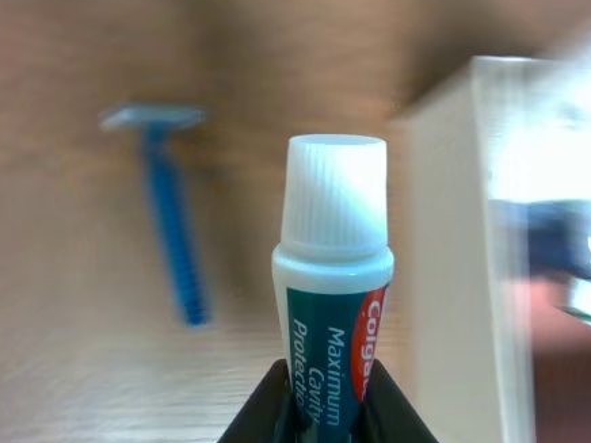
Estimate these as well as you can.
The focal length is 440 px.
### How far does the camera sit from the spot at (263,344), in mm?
Approx. 241 millimeters.

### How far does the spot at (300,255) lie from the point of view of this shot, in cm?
Approx. 6.9 centimeters.

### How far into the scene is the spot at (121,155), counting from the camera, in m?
Approx. 0.235 meters.

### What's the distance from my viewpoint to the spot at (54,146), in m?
Approx. 0.227 meters.

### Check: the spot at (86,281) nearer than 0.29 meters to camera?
Yes.

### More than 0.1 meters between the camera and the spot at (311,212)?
No.

